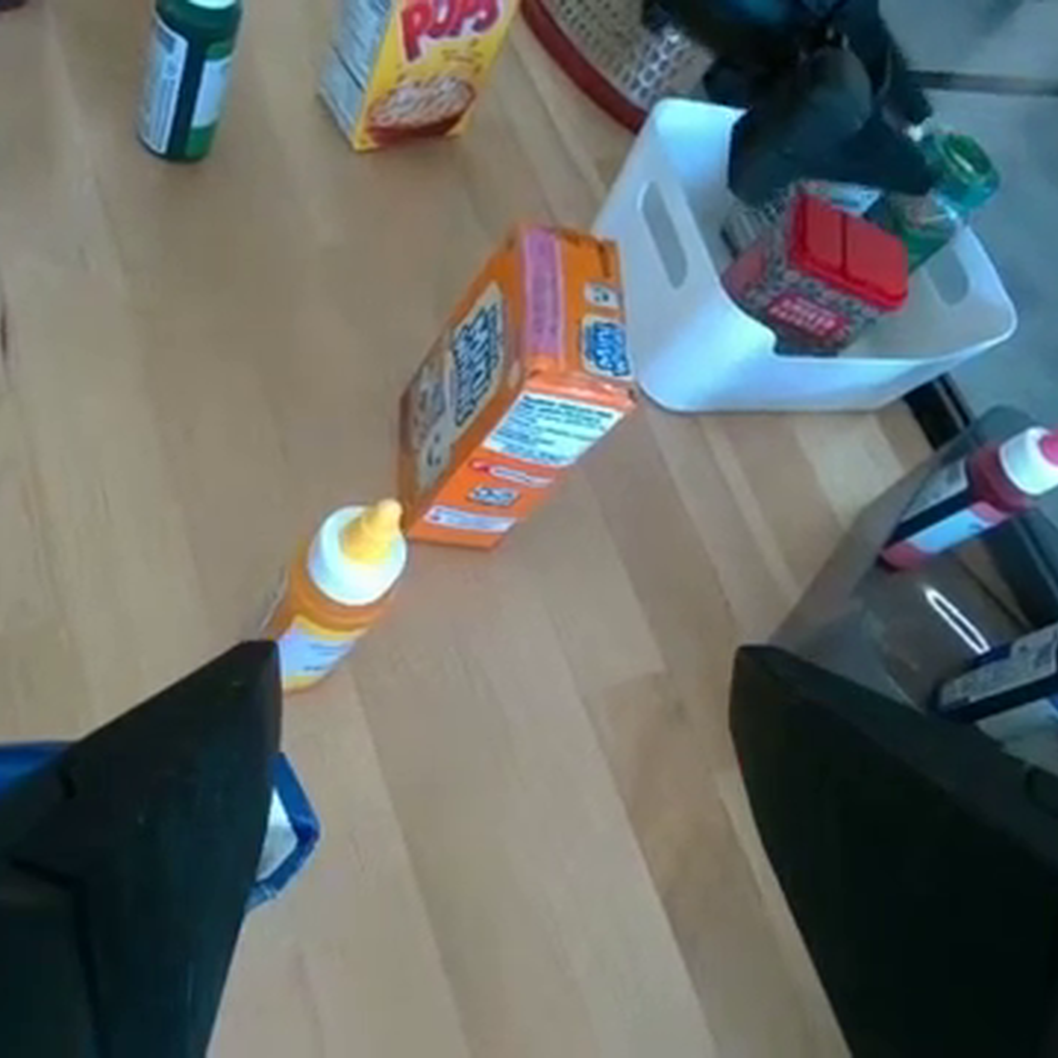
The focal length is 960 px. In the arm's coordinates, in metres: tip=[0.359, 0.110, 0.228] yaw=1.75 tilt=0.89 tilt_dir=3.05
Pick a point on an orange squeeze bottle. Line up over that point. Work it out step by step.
Orange squeeze bottle: at (339, 583)
Going straight down, the gripper lands at: (295, 856)
Gap right in the image ≈ 0.013 m
Gap up in the image ≈ 0.081 m
Image right, in the arm's axes = (cos(yaw), sin(yaw)) = (cos(1.75), sin(1.75)) = (-0.178, 0.984)
Image up, in the arm's axes = (-sin(yaw), cos(yaw)) = (-0.984, -0.178)
Move = gap right × image right + gap up × image up = 0.013 × (-0.178, 0.984) + 0.081 × (-0.984, -0.178) = (-0.082, -0.002) m
New position = tip + move = (0.359, 0.110) + (-0.082, -0.002) = (0.277, 0.108) m
Length of the move = √((-0.082)² + (-0.002)²) = 0.082 m
Lined up already (within 0.02 m)? 0.082 ≥ 0.02, so no
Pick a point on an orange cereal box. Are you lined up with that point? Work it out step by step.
Orange cereal box: at (515, 389)
Going straight down, the gripper lands at: (295, 856)
Gap right in the image ≈ 0.064 m
Gap up in the image ≈ 0.150 m
Image right, in the arm's axes = (cos(yaw), sin(yaw)) = (cos(1.75), sin(1.75)) = (-0.178, 0.984)
Image up, in the arm's axes = (-sin(yaw), cos(yaw)) = (-0.984, -0.178)
Move = gap right × image right + gap up × image up = 0.064 × (-0.178, 0.984) + 0.150 × (-0.984, -0.178) = (-0.159, 0.036) m
New position = tip + move = (0.359, 0.110) + (-0.159, 0.036) = (0.200, 0.146) m
Length of the move = √((-0.159)² + 0.036²) = 0.163 m
Lined up (within 0.02 m)? 0.163 ≥ 0.02, so no
